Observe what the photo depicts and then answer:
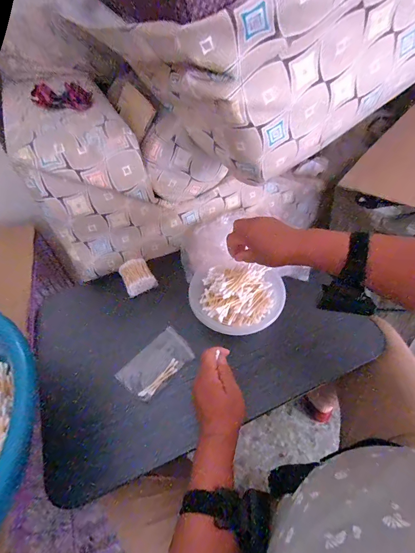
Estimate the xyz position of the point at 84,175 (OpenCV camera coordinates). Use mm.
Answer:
(-189, -155, 440)

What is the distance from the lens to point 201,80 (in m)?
0.338

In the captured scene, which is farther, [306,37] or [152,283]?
[152,283]

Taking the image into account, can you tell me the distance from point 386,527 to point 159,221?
1.733 feet

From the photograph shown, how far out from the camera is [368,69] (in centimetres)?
38.4

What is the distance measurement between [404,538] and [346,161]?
78.9 centimetres

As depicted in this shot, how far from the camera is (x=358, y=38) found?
1.129 ft

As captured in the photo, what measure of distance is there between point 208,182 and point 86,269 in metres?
0.302

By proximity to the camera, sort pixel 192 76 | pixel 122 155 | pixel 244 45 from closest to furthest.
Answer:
pixel 244 45, pixel 192 76, pixel 122 155

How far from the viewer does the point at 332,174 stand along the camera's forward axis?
0.746 meters

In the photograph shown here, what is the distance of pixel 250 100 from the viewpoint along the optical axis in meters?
0.344

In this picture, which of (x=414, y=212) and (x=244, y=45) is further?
(x=414, y=212)

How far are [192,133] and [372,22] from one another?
26.4 centimetres

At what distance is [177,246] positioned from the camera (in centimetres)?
62.5

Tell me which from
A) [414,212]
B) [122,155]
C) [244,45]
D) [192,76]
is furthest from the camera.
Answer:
[414,212]

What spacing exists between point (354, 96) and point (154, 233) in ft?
1.328

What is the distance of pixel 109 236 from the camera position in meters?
0.555

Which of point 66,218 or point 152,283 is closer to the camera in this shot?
point 66,218

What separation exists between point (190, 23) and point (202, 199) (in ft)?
1.072

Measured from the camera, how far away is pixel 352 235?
37.9 centimetres

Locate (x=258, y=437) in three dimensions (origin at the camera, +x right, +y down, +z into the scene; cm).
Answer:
(14.8, 46.8, 82.9)

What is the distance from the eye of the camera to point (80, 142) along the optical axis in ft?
1.401

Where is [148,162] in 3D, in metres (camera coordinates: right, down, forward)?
(-0.101, -0.196, 0.493)
